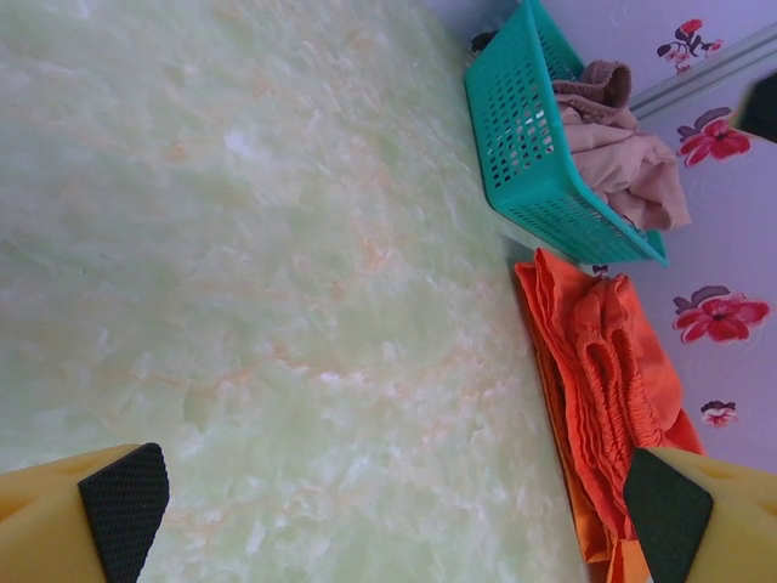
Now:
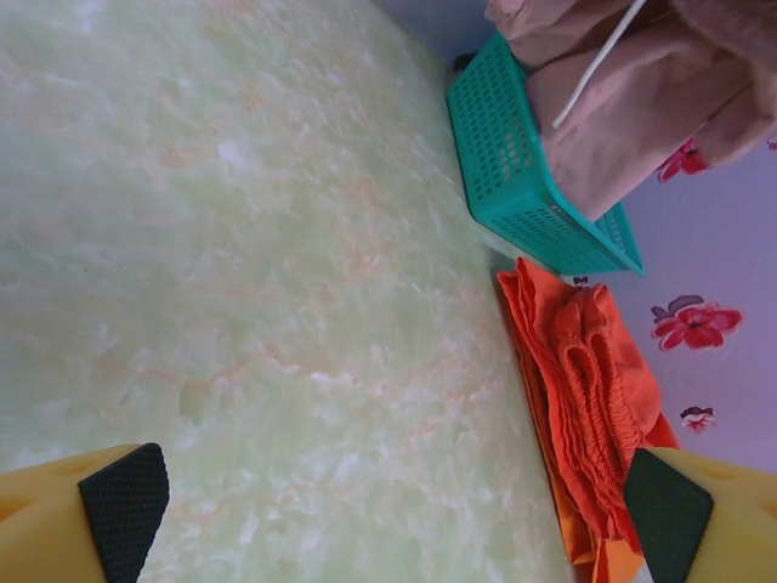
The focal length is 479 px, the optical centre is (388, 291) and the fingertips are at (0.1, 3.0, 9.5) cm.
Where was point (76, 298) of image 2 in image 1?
[75, 301]
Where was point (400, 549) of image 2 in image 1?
[411, 553]
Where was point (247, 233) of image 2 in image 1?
[254, 228]
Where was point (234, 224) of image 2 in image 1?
[241, 218]
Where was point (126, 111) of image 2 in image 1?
[127, 101]
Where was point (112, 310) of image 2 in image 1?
[112, 313]
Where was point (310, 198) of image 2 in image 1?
[321, 190]
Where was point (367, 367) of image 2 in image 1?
[379, 366]
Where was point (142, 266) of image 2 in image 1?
[144, 266]
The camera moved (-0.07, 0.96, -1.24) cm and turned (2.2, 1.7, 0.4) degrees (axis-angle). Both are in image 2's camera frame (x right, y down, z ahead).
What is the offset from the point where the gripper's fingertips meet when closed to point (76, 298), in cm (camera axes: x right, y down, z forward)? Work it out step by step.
Same point in image 1: (75, 301)
Lens distortion: small
Corrected for the turn = (75, 301) rotated by (-2.2, -1.7, -0.4) degrees = (54, 322)
Shift in y = 322 - 298 = 24 px
Pixels from centre = 322 - 291 = 31 px
Depth = (focal length * move down - pixels from centre * move ahead) / shift = (479 * 0.96 - 31 * (-1.24)) / 24 = (459.84 - (-38.44)) / 24 = 498.28 / 24 = 20.8 cm
Right of the camera ~ -13.7 cm
Down from the camera ~ 0.3 cm
Offset = (right, down, depth) - fingertips = (-13.7, 0.3, 20.8) - (0.1, 3.0, 9.5) = (-13.8, -2.7, 11.3) cm
Between the fingers? no
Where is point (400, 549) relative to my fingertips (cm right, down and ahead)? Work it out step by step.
Same point in image 1: (411, 553)
Lens distortion: small
Corrected for the turn = (411, 553) rotated by (-2.2, -1.7, -0.4) degrees = (399, 577)
Shift in y = 577 - 549 = 28 px
Pixels from centre = 577 - 291 = 286 px
Depth = (focal length * move down - pixels from centre * move ahead) / shift = (479 * 0.96 - 286 * (-1.24)) / 28 = (459.84 - (-354.64)) / 28 = 814.48 / 28 = 29.1 cm
Right of the camera ~ 0.7 cm
Down from the camera ~ 15.9 cm
Offset = (right, down, depth) - fingertips = (0.7, 15.9, 29.1) - (0.1, 3.0, 9.5) = (0.6, 12.9, 19.6) cm
Between the fingers? no
